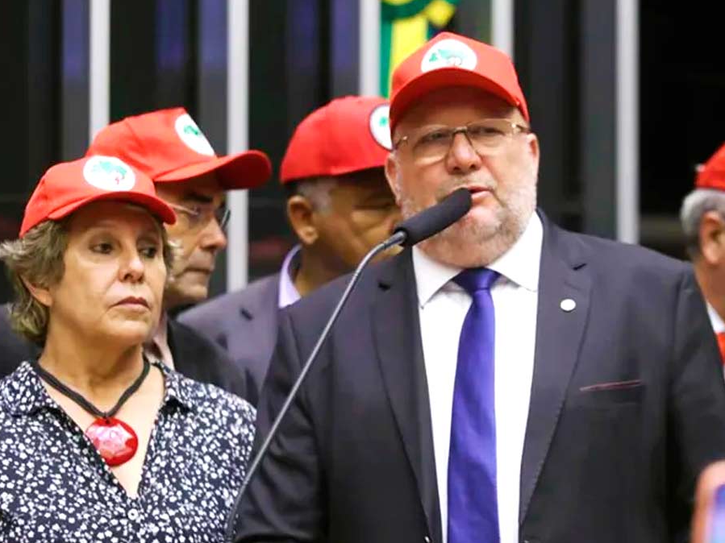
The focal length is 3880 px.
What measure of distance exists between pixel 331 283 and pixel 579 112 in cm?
858

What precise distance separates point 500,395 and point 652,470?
32 centimetres

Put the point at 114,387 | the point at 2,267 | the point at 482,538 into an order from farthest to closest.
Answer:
the point at 2,267 → the point at 114,387 → the point at 482,538

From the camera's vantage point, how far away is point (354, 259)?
439 inches

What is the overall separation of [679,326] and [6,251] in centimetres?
188

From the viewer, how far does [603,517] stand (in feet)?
23.8

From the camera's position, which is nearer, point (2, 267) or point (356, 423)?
point (356, 423)

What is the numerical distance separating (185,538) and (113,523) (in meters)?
0.17

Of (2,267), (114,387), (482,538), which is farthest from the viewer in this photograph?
(2,267)

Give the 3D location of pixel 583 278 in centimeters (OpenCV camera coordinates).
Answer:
(44, 1, 767)

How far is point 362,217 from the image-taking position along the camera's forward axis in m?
11.1

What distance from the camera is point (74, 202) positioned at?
27.7ft

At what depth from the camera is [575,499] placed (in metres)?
7.22

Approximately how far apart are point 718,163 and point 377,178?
105 centimetres

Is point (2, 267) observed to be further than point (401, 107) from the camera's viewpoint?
Yes

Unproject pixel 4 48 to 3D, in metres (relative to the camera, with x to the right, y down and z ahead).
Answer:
(-1.33, -0.83, 14.44)

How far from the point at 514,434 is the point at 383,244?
632mm

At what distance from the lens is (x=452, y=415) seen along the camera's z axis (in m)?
7.35

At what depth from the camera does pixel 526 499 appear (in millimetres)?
7179

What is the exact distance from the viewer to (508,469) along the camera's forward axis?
23.8ft

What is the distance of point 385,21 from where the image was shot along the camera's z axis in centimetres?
1601

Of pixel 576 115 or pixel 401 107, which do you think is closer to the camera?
pixel 401 107

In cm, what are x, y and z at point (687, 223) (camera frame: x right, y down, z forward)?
(98, -14, 1164)
